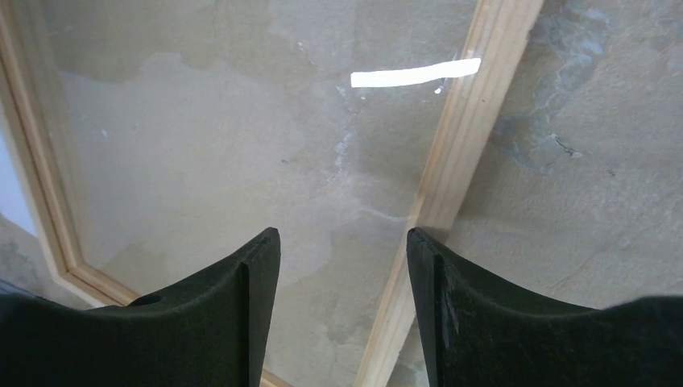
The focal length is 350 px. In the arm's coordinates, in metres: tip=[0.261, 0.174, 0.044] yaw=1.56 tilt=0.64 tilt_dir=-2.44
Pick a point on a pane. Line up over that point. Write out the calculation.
Pane: at (221, 140)
Spot straight below the gripper: (374, 204)
Gap right in the image ≈ -0.095 m
Gap up in the image ≈ 0.023 m
Image right, in the arm's axes = (cos(yaw), sin(yaw)) = (cos(1.56), sin(1.56)) = (0.011, 1.000)
Image up, in the arm's axes = (-sin(yaw), cos(yaw)) = (-1.000, 0.011)
Move = gap right * image right + gap up * image up = -0.095 * (0.011, 1.000) + 0.023 * (-1.000, 0.011) = (-0.024, -0.095) m
New position = tip + move = (0.261, 0.174) + (-0.024, -0.095) = (0.237, 0.079) m
Length of the move = sqrt((-0.024)^2 + (-0.095)^2) = 0.098 m
Lined up to begin with (within 0.02 m)? 0.098 >= 0.02, so no
